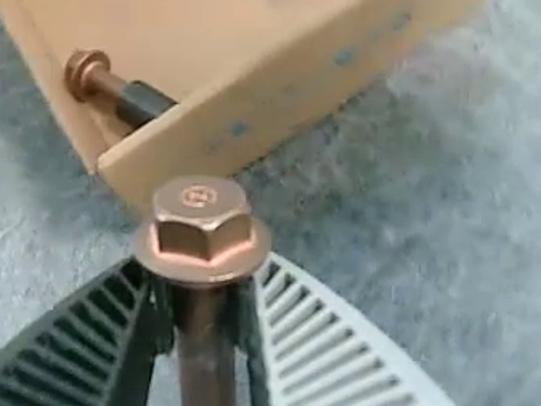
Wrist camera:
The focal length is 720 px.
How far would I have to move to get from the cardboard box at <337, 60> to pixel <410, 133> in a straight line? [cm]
~4.2 cm

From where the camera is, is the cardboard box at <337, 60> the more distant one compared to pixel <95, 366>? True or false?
True

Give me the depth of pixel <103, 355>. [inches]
~4.1 in

